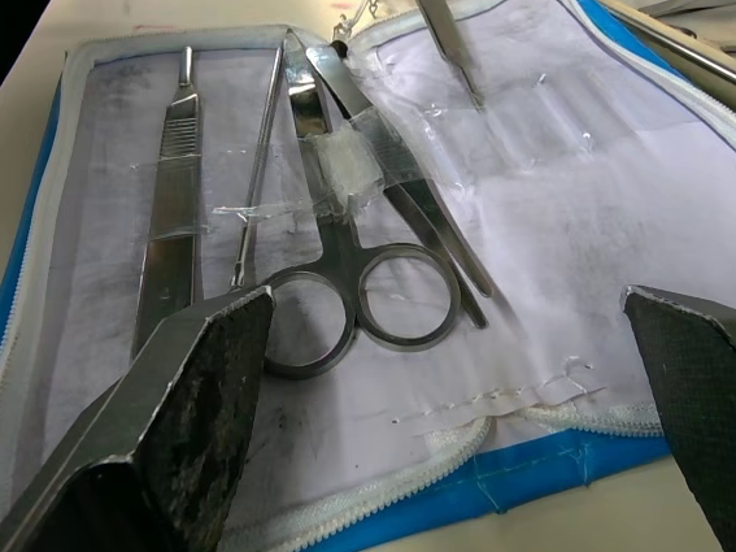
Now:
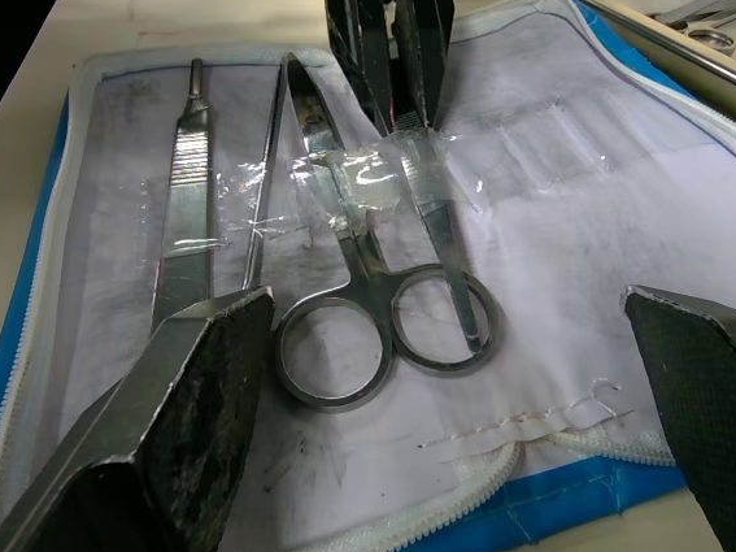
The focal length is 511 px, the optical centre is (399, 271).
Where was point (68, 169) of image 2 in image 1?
[59, 155]
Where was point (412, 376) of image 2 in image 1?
[389, 353]
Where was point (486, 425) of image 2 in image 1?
[459, 401]
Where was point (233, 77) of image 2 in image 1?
[222, 62]
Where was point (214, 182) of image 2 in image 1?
[202, 167]
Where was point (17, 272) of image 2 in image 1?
[9, 254]
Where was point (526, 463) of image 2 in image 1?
[496, 436]
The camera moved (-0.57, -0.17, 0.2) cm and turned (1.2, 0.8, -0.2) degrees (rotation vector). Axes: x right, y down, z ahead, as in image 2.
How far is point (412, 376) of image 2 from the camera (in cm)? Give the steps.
In image 1: (389, 353)
Lens distortion: small
With the camera's turn undone = (389, 353) rotated by (-1.2, -0.8, 0.2) degrees = (382, 364)
Disparity in x = 382 − 412 = -30 px
Pixels from centre = 382 − 399 = -17 px
Depth = (focal length × move right − pixels from centre × move ahead) / disparity = (511 × (-0.57) − (-17) × 0.2) / (-30) = (-291.27 − (-3.4)) / (-30) = -287.87 / (-30) = 9.6 cm
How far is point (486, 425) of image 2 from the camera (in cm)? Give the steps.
In image 1: (459, 401)
Lens distortion: small
With the camera's turn undone = (459, 401) rotated by (-1.2, -0.8, 0.2) degrees = (452, 412)
Disparity in x = 452 − 486 = -34 px
Pixels from centre = 452 − 399 = 53 px
Depth = (focal length × move right − pixels from centre × move ahead) / disparity = (511 × (-0.57) − 53 × 0.2) / (-34) = (-291.27 − 10.6) / (-34) = -301.87 / (-34) = 8.9 cm
